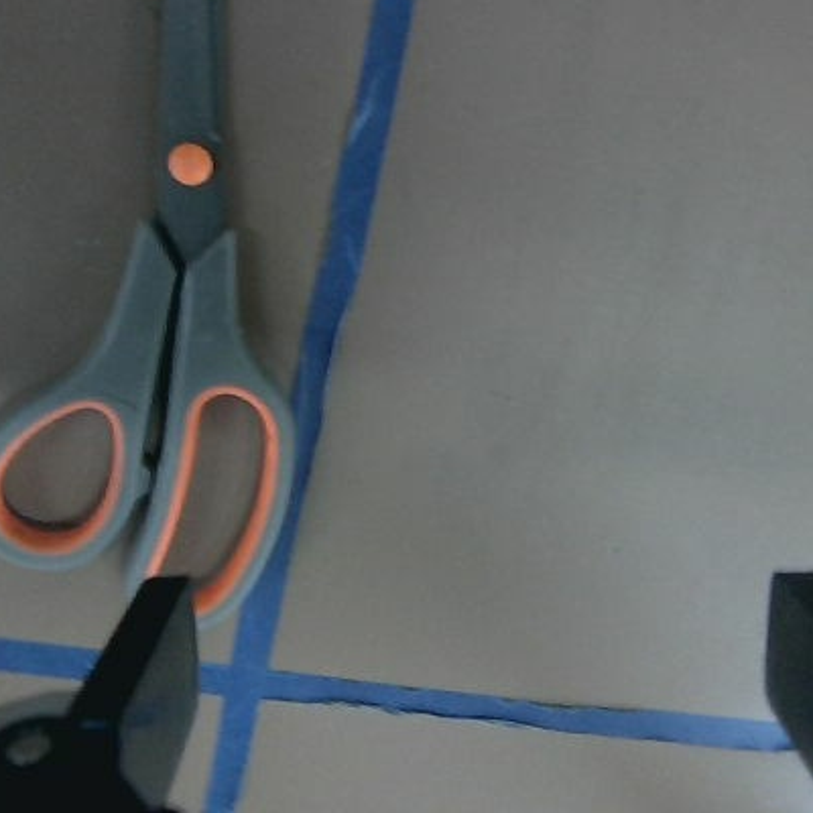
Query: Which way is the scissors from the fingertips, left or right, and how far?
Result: My estimate is 0.068m to the left.
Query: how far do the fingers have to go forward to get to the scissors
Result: 0.074m more.
